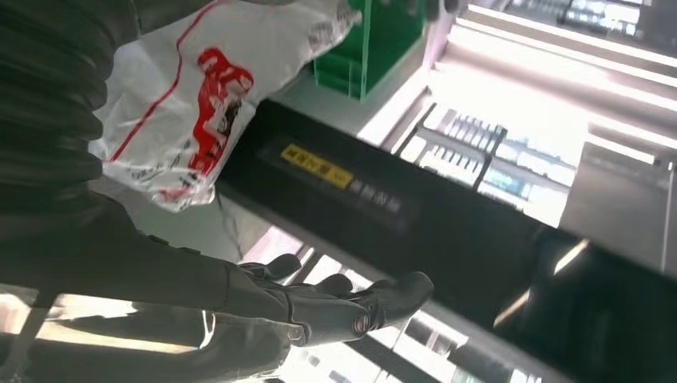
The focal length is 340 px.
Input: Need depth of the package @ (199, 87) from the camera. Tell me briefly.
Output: Somewhere near 30.6 centimetres.
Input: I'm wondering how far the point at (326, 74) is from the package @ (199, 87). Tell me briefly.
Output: Around 38.0 centimetres.
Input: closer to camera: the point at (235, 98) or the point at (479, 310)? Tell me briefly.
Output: The point at (479, 310) is closer.
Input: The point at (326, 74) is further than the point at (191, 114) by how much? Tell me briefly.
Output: The point at (326, 74) is farther by 34.4 centimetres.
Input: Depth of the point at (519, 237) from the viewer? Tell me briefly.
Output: About 33.2 centimetres.
